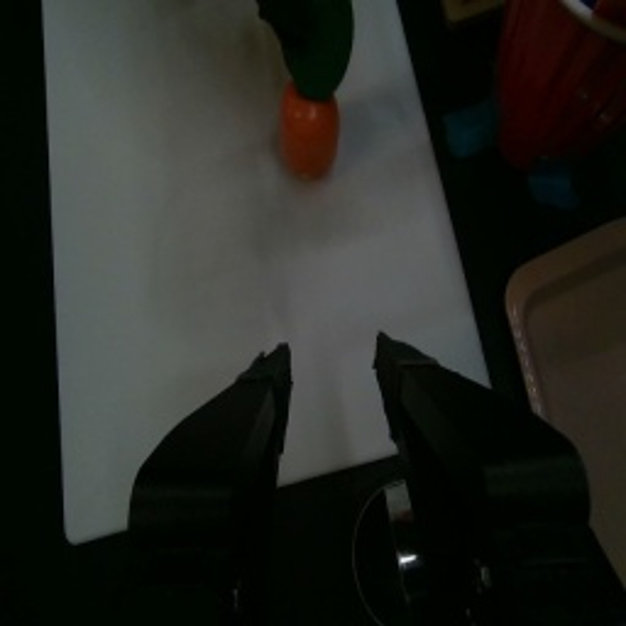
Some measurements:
### Determine the physical width of the carrot. A rough figure will do. Write numbers in words.
Thirty-seven millimetres.

